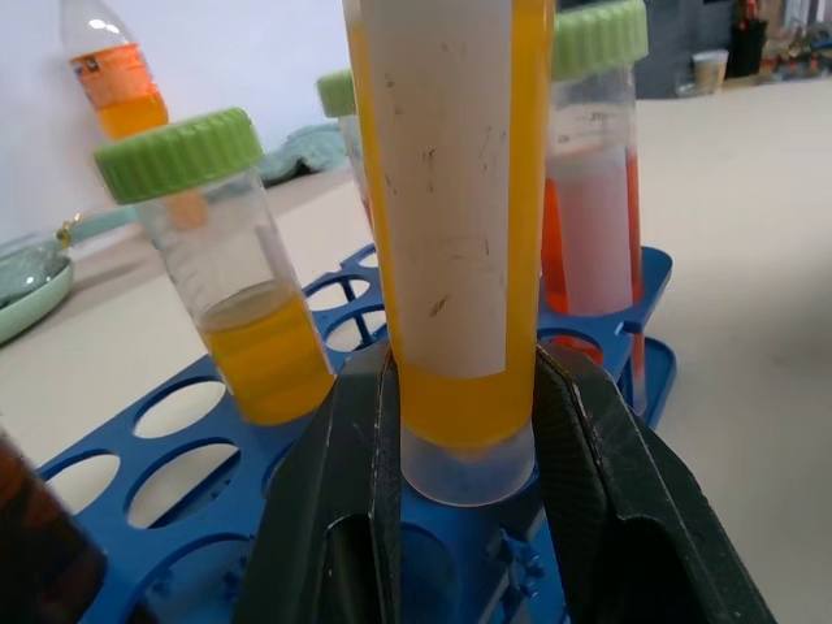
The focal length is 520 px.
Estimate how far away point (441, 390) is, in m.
0.084
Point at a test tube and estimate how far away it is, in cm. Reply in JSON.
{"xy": [146, 178], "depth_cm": 10.1}
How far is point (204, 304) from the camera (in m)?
0.118
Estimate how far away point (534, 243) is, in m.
0.077
